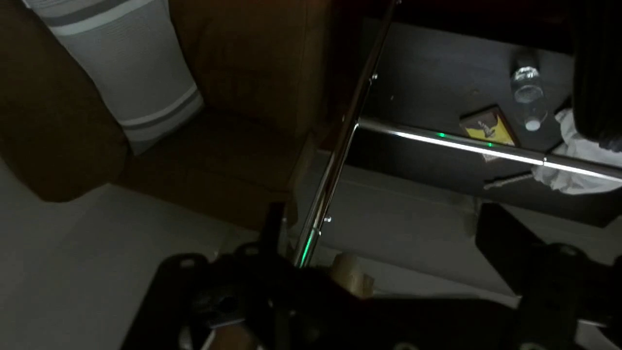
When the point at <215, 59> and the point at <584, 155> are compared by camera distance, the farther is the point at <215, 59>.
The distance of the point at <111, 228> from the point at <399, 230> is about 1.3 m.
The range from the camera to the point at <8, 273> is 1.2 m.
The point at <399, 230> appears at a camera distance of 1.6 m.
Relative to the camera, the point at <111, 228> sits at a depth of 1.6 m.
